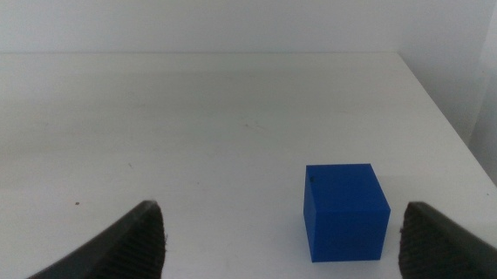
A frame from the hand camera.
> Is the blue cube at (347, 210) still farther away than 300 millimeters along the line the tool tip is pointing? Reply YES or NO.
NO
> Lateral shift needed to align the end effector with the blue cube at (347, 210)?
Probably 1.9 inches right.
